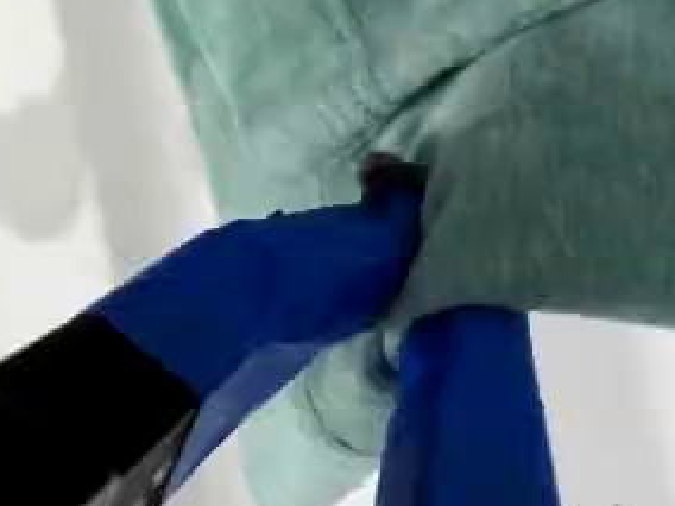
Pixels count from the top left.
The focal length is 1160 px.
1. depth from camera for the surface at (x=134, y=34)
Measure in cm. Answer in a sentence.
From the viewpoint of this photo, the surface at (x=134, y=34) is 39.1 centimetres away.
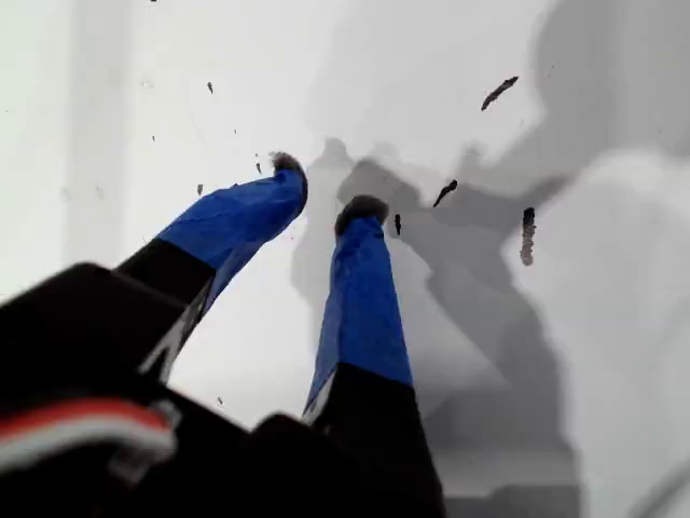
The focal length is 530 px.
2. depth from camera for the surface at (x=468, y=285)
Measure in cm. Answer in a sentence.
From the viewpoint of this photo, the surface at (x=468, y=285) is 16.9 centimetres away.
